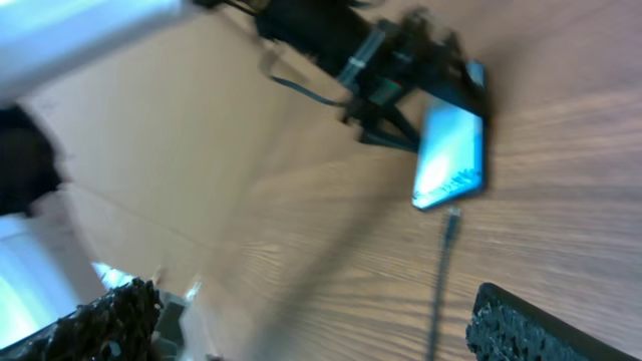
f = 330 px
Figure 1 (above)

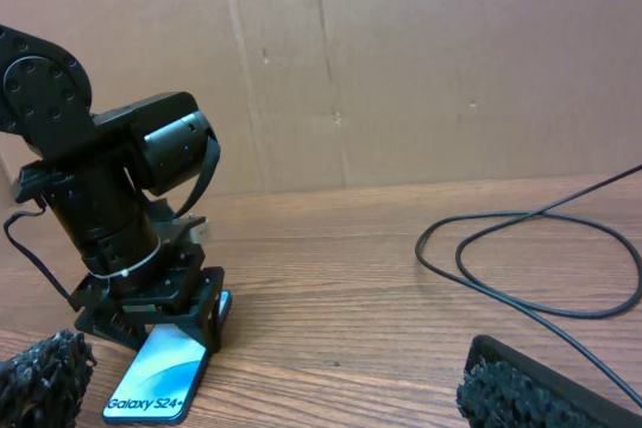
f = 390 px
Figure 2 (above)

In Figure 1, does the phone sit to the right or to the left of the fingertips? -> right
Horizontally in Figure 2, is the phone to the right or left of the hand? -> left
